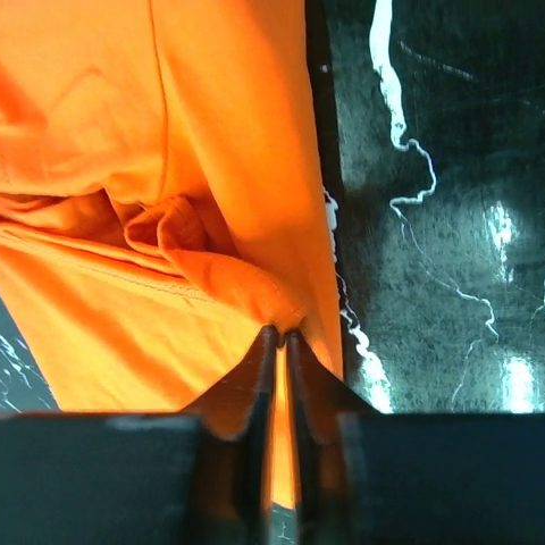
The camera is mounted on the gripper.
[request] Robot, is the orange cloth at pixel <125, 144> under 130 mm from your finger tips? Return a boolean.
[reply] true
